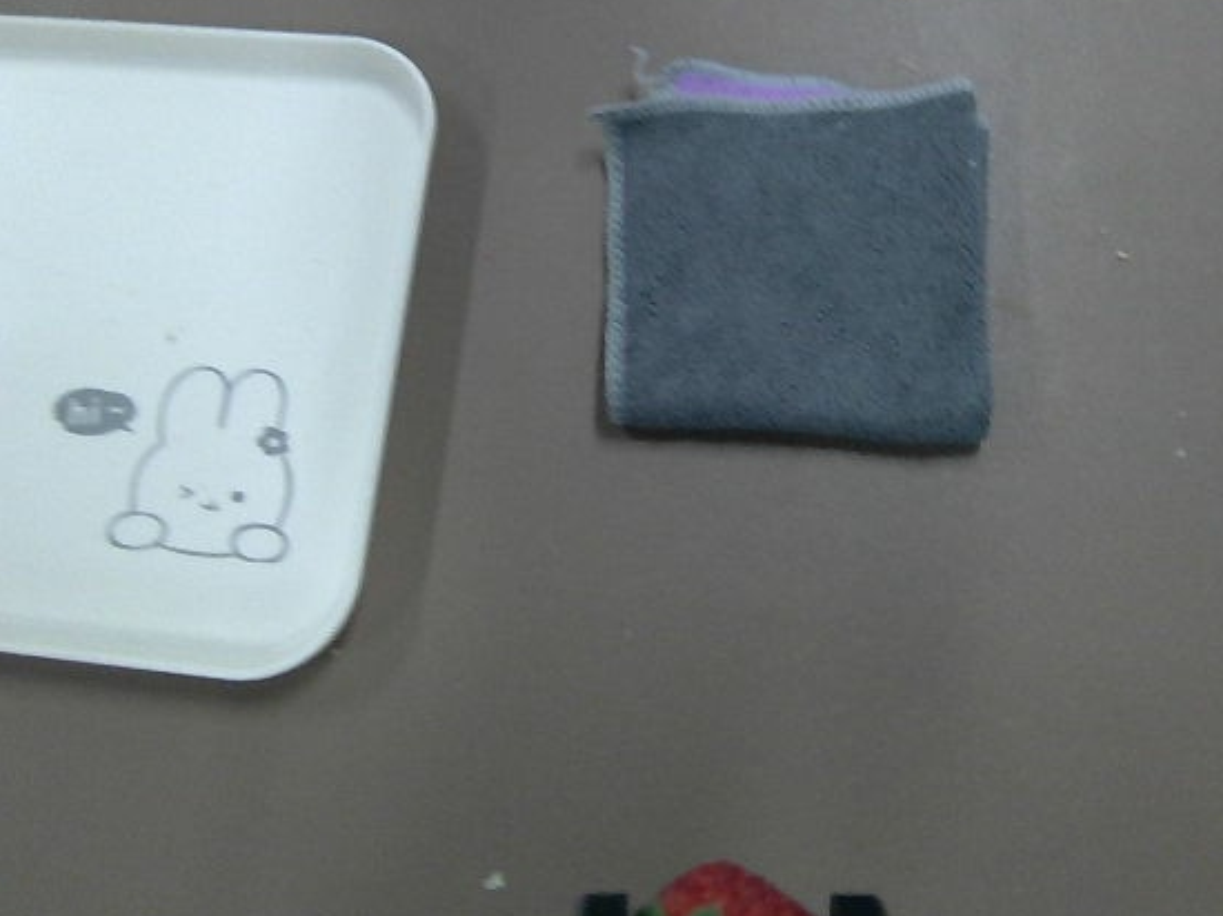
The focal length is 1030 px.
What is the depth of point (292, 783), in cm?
31.0
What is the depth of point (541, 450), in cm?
33.4
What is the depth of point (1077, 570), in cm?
31.5
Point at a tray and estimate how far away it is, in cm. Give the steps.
Position in the image: (176, 210)
Endpoints: (145, 667), (183, 28)
Size in pixels = √((183 - 145)² + (667 - 28)²) = 640 px
Actual size ≈ 22.7 cm
Depth = focal length × actual size / size in pixels = 1030 × 22.7 / 640 = 36.5 cm
